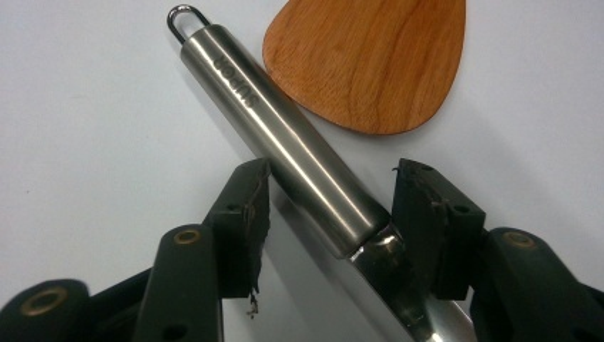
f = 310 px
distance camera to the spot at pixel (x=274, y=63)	4.9 inches
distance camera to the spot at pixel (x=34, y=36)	5.4 inches
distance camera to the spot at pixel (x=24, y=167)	4.6 inches
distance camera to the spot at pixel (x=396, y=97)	4.7 inches
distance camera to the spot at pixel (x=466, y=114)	5.0 inches
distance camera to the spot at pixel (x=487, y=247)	2.5 inches
